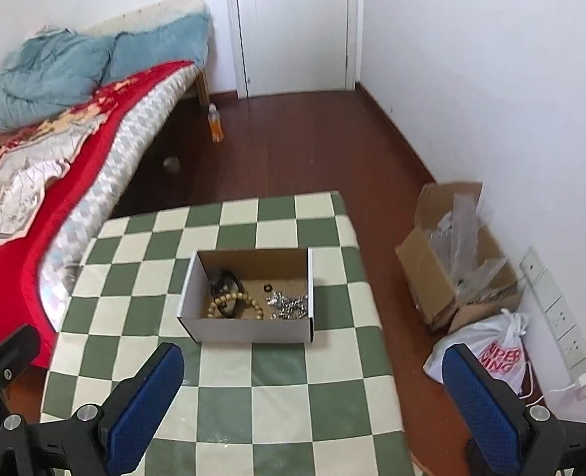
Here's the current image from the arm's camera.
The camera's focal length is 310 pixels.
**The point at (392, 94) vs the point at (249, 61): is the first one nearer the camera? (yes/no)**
yes

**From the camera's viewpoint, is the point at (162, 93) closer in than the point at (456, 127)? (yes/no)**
no

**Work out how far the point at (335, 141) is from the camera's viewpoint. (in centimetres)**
173 cm

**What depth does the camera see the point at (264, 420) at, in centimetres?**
35 cm

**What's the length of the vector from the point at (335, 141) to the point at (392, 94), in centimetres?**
47 cm

